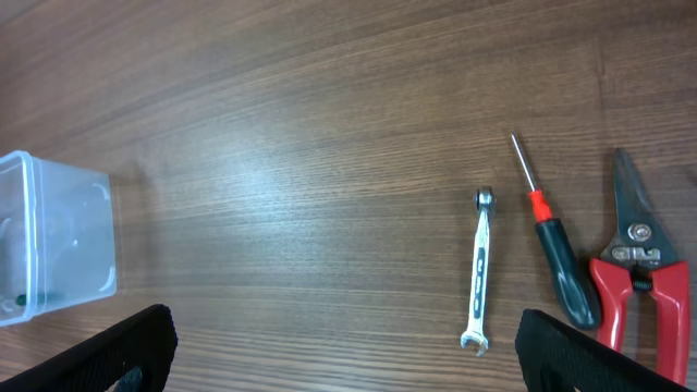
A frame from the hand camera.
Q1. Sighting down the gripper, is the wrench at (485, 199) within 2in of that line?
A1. No

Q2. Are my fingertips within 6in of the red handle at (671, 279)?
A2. No

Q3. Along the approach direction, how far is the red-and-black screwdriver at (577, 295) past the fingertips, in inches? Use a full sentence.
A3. The forward offset of the red-and-black screwdriver at (577, 295) from the gripper's fingertips along the gripper's axis is 4.6in.

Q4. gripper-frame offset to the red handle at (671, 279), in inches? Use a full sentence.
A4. The fingertips will meet the red handle at (671, 279) after a gripper-frame move of 8.1in to the right, 2.8in down and 4.3in forward.

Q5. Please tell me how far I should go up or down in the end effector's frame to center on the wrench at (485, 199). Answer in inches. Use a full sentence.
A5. For the arm to point straight at the wrench at (485, 199), its up/down shift in the gripper frame is 1.5in down.

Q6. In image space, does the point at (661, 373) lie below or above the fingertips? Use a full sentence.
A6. In the 2D image, the point at (661, 373) is below the fingertips.

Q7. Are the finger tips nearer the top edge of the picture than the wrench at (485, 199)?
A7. No.

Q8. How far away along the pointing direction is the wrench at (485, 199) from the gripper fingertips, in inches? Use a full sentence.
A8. Ignoring sideways offset, the wrench at (485, 199) is ahead of the fingertips along the gripper's pointing direction by 6.2in.

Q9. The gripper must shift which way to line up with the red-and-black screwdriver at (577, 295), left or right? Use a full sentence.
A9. To line up with the red-and-black screwdriver at (577, 295), the gripper must shift right.

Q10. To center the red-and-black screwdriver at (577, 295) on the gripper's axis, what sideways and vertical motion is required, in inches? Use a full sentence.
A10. Aligning the claw with the red-and-black screwdriver at (577, 295) in the gripper frame takes 6.2in to the right and 3.5in down.

